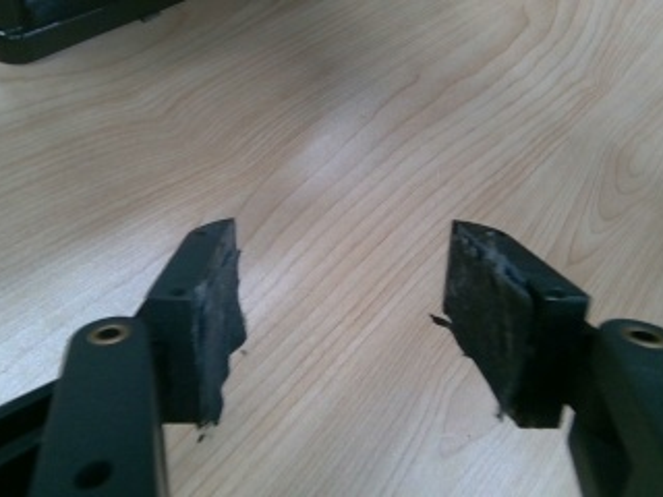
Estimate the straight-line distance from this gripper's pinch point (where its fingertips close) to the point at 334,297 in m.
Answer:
0.071

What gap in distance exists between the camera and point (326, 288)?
18.2cm

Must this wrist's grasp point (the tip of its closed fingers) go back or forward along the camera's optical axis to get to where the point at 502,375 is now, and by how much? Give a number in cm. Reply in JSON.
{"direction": "back", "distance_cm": 2.8}

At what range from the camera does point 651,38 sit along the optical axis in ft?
1.261

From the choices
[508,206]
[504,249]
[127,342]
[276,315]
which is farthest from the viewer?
[508,206]

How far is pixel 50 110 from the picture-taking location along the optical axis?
16.8 centimetres

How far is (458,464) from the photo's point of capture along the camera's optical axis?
17.4 centimetres

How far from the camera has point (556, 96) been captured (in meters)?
0.300

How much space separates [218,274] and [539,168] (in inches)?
9.10

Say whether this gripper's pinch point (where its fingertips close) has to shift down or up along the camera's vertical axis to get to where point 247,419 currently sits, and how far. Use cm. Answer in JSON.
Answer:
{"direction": "down", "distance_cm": 5.2}

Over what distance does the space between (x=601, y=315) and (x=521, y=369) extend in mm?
186

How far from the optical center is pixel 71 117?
17.1 cm

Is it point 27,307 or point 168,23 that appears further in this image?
point 168,23

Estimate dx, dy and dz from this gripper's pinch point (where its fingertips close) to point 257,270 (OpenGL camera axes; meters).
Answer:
(-0.031, -0.002, -0.061)

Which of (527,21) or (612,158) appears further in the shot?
(527,21)

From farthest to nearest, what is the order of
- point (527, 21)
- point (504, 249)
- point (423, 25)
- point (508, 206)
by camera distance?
point (527, 21) > point (423, 25) > point (508, 206) > point (504, 249)

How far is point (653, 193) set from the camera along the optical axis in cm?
29.4

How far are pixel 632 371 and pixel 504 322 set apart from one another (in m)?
0.023

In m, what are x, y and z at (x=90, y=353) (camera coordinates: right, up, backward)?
(-0.035, -0.015, -0.063)

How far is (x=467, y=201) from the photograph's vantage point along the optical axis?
0.759 feet

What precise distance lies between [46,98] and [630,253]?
302 millimetres

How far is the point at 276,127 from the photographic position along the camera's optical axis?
8.10 inches

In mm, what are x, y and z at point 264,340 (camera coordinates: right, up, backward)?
(-25, -34, -164)

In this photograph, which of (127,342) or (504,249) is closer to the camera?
(127,342)

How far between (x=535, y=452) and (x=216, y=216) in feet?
0.528

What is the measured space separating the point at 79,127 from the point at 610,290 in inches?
10.41

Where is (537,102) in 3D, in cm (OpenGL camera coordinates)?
(12.8, 9.1, -28.9)
